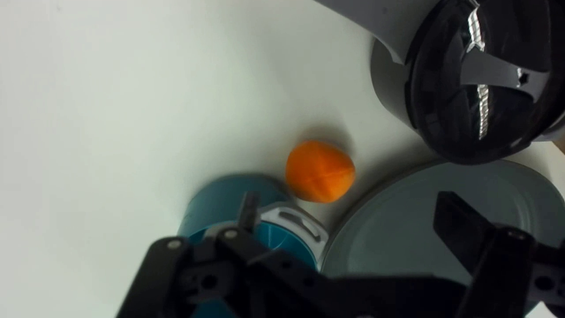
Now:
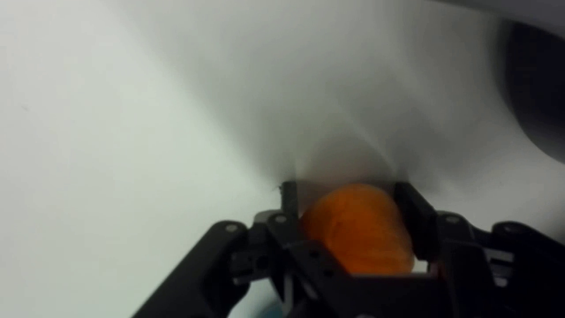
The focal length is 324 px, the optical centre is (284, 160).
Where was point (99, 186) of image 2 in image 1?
[103, 76]
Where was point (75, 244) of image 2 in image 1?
[72, 118]
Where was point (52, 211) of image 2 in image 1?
[60, 89]
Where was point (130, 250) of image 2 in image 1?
[117, 129]
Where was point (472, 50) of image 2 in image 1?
[360, 38]
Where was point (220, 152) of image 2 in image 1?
[199, 69]
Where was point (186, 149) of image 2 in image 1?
[175, 62]
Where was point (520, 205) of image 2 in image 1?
[373, 138]
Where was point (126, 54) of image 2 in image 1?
out of view
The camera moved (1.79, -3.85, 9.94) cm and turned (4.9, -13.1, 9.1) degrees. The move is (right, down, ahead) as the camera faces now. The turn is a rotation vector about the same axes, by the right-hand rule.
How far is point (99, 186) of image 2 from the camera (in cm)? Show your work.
In image 1: (103, 76)
Lens distortion: small
Without the rotation = (103, 76) rotated by (-4.9, 13.1, -9.1) degrees = (185, 132)
Parallax in x = 185 - 99 = 86 px
Pixels from centre = 185 - 284 = -99 px
Depth = (focal length * move right - pixels from centre * move ahead) / parallax = (324 * 1.79 - (-99) * 9.94) / 86 = (579.96 - (-984.06)) / 86 = 1564.02 / 86 = 18.2 cm
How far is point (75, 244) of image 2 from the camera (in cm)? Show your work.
In image 1: (72, 118)
Lens distortion: small
Without the rotation = (72, 118) rotated by (-4.9, 13.1, -9.1) degrees = (164, 174)
Parallax in x = 164 - 75 = 89 px
Pixels from centre = 164 - 284 = -120 px
Depth = (focal length * move right - pixels from centre * move ahead) / parallax = (324 * 1.79 - (-120) * 9.94) / 89 = (579.96 - (-1192.8)) / 89 = 1772.76 / 89 = 19.9 cm
